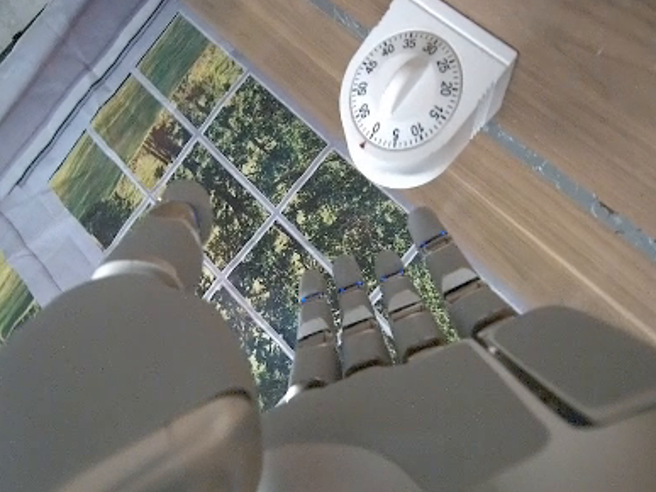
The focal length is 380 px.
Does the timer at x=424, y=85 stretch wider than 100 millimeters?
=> no
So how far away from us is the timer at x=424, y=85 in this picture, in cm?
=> 21.8 centimeters
